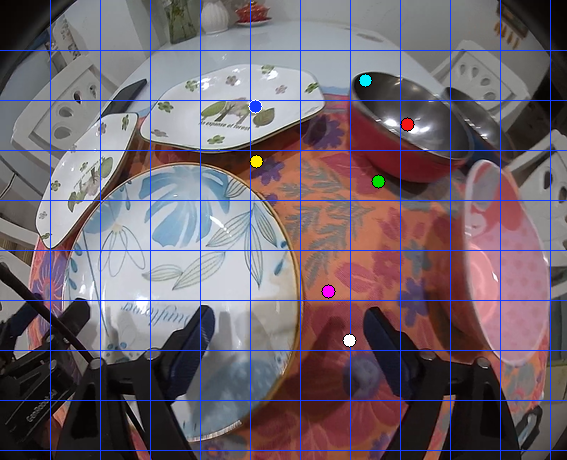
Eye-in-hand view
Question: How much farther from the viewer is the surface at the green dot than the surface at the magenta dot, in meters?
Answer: 0.029 m.

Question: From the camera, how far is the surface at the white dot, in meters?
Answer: 0.135 m.

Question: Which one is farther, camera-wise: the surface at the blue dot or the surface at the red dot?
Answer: The surface at the blue dot.

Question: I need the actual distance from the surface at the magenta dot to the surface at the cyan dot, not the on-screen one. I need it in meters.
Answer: 0.189 m.

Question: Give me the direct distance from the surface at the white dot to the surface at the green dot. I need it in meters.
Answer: 0.134 m.

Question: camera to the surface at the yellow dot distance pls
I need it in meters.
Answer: 0.181 m.

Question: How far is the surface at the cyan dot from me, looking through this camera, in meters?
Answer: 0.144 m.

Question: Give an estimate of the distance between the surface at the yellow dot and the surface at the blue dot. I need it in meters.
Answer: 0.089 m.

